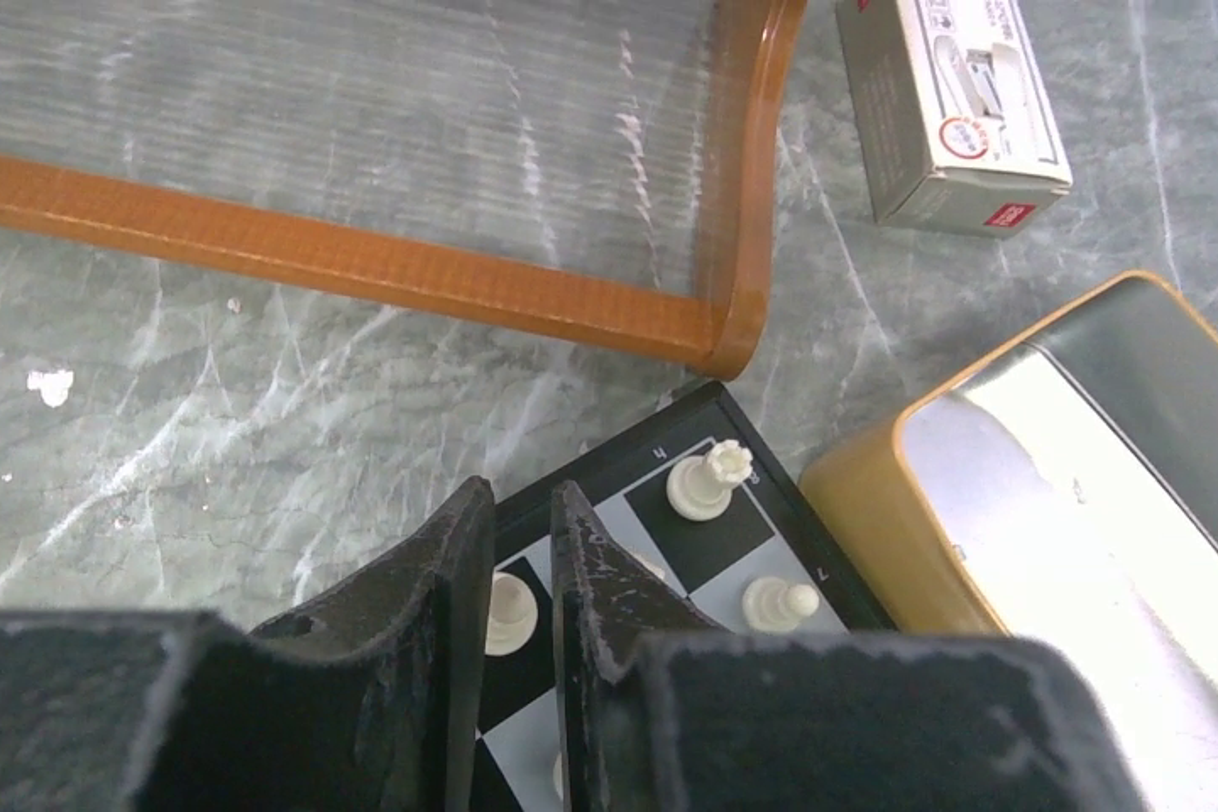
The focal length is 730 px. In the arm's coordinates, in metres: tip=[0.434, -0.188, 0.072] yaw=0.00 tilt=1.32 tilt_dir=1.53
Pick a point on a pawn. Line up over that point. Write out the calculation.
Pawn: at (510, 611)
Spot straight below the gripper: (500, 548)
Offset right in the picture: about 0.002 m
Offset up in the picture: about -0.016 m
Picture right, in the arm's axes = (cos(yaw), sin(yaw)) = (cos(0.00), sin(0.00)) = (1.000, 0.000)
Picture up, in the arm's axes = (-sin(yaw), cos(yaw)) = (0.000, 1.000)
Move = offset right * picture right + offset up * picture up = 0.002 * (1.000, 0.000) + (-0.016) * (0.000, 1.000) = (0.002, -0.016) m
New position = tip + move = (0.434, -0.188) + (0.002, -0.016) = (0.436, -0.204) m
Distance to move = sqrt(0.002^2 + (-0.016)^2) = 0.016 m
Lined up to begin with (within 0.02 m)? 0.016 < 0.02, so yes
